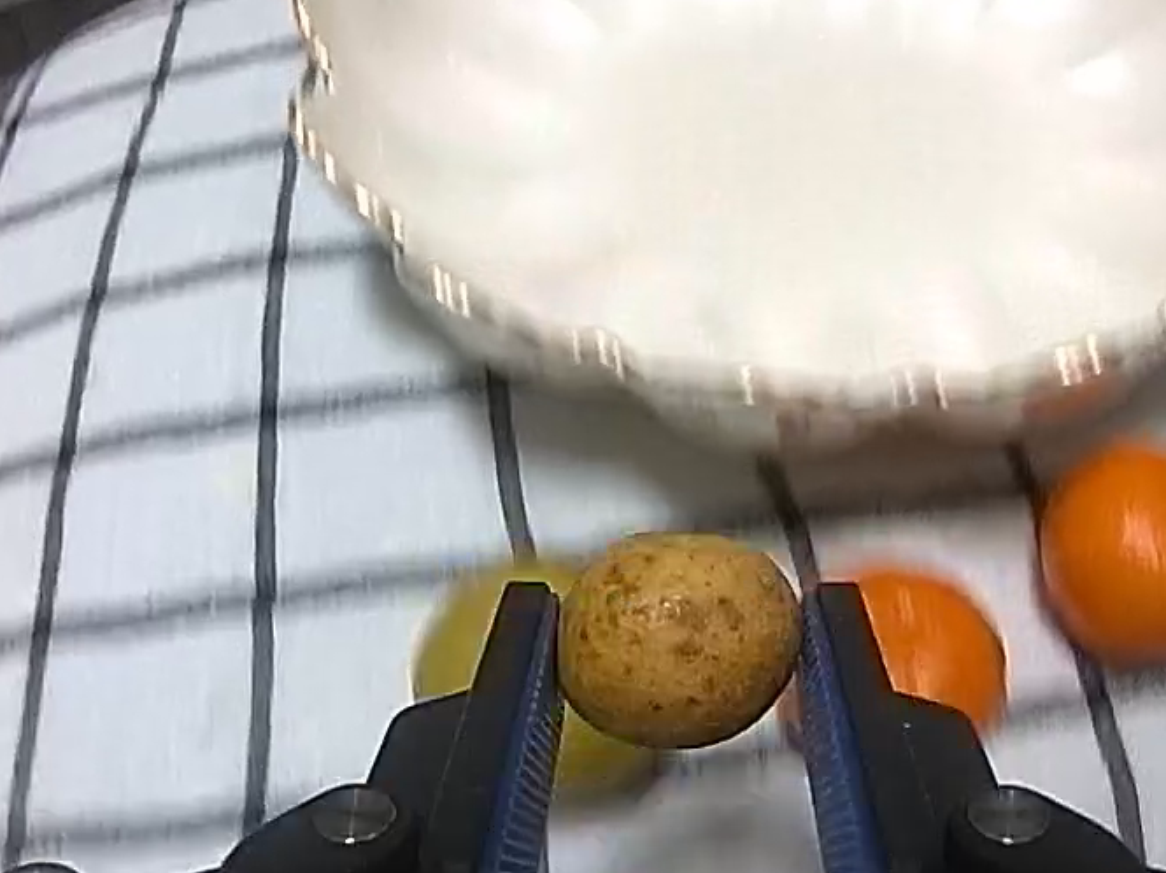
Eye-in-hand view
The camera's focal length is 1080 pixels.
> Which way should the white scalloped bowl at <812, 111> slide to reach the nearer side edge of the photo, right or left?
right
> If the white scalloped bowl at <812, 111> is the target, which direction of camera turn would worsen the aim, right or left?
left
